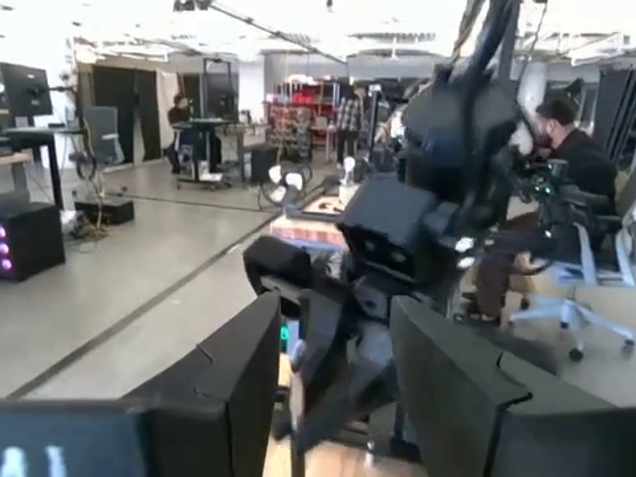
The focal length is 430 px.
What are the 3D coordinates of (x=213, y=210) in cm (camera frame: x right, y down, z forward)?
(-117.3, -32.0, 480.6)

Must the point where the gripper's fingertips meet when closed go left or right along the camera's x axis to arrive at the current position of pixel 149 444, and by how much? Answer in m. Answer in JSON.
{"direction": "left", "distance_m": 0.020}

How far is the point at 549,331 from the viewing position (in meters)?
2.42

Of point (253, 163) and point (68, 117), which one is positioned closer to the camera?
point (68, 117)

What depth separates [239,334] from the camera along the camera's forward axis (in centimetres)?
7.8

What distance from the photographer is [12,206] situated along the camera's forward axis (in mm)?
2974

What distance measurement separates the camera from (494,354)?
7.4 cm

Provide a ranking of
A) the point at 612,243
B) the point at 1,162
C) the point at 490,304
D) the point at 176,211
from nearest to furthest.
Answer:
1. the point at 612,243
2. the point at 490,304
3. the point at 1,162
4. the point at 176,211

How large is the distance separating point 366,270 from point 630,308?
125.25 inches

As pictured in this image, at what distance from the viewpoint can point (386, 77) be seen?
4.90m

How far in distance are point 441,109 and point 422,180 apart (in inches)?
1.65

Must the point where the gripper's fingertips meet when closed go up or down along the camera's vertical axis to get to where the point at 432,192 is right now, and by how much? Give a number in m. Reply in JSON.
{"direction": "up", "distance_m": 0.048}

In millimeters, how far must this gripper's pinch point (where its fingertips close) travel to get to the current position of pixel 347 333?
143

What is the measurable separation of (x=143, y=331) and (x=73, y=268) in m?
1.21

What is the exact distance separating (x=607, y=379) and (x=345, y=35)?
417.6 centimetres

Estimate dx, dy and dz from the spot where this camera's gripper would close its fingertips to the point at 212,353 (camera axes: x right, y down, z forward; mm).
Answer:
(-24, -1, -39)

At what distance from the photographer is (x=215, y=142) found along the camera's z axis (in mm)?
5350

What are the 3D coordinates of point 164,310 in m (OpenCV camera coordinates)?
(-0.936, 0.441, 2.586)

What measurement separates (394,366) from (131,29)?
5.83 meters

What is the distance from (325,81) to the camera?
5031 millimetres

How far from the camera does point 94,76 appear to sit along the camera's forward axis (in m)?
4.74

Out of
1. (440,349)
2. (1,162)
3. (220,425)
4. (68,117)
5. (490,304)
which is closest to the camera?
(220,425)

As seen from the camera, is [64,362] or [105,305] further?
[105,305]

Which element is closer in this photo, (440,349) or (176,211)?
(440,349)

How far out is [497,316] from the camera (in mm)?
2392

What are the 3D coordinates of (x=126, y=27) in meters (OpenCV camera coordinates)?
(-2.255, -2.488, 4.967)

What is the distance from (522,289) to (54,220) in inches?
126.21
